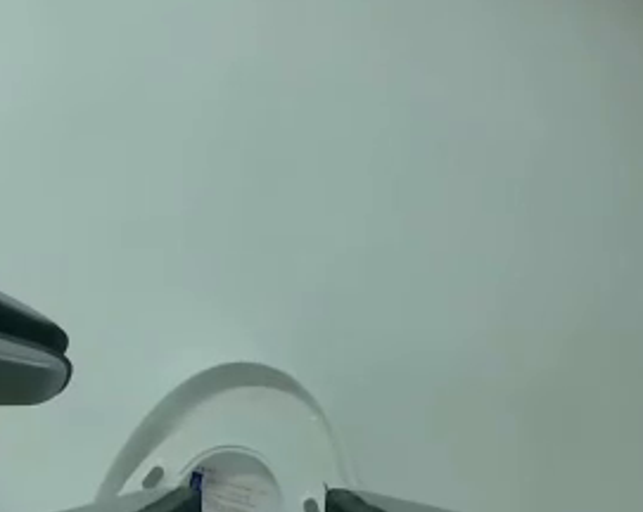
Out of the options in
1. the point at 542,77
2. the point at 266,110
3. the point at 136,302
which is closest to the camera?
the point at 136,302

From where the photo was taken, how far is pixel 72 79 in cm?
62.4

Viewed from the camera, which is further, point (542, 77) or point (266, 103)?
point (542, 77)

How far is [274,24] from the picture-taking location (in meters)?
0.687

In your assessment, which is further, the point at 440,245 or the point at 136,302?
the point at 440,245

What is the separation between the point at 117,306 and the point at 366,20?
752mm

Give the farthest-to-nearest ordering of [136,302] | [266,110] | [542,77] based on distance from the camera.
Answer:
[542,77] > [266,110] > [136,302]

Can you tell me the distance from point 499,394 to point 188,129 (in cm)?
76.5

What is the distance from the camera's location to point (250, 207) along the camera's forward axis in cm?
62.3

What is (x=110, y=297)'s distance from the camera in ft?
1.856

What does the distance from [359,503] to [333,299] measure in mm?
522

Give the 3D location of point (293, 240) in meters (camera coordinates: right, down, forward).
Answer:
(-0.048, -0.027, 0.623)

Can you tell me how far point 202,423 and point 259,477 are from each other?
0.125 metres

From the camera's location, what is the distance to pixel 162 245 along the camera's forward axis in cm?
59.3

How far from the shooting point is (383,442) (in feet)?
1.914

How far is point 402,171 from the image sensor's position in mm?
668

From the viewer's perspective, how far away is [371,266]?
633 mm

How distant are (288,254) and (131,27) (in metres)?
0.598

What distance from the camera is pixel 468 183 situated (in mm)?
683

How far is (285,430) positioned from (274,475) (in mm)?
74

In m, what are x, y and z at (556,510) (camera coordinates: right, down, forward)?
(0.548, 0.529, 0.617)

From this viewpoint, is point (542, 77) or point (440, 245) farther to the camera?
point (542, 77)

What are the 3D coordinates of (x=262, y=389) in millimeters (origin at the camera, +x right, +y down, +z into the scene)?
(-90, 209, 527)
